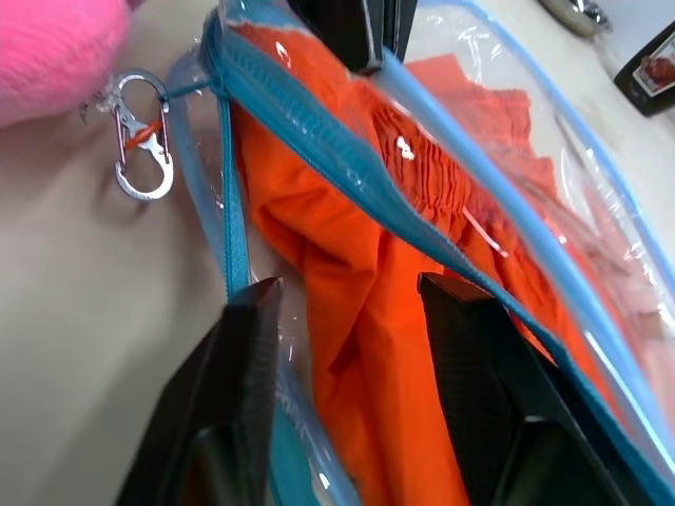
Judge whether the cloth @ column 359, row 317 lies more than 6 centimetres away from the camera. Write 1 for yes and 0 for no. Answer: 1
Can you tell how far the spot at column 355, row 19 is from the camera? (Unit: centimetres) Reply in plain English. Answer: The depth of the spot at column 355, row 19 is 9.1 centimetres.
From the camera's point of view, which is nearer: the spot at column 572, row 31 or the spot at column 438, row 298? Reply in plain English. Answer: Looking at the spot at column 572, row 31 and the spot at column 438, row 298, the camera sits closer to the spot at column 438, row 298.
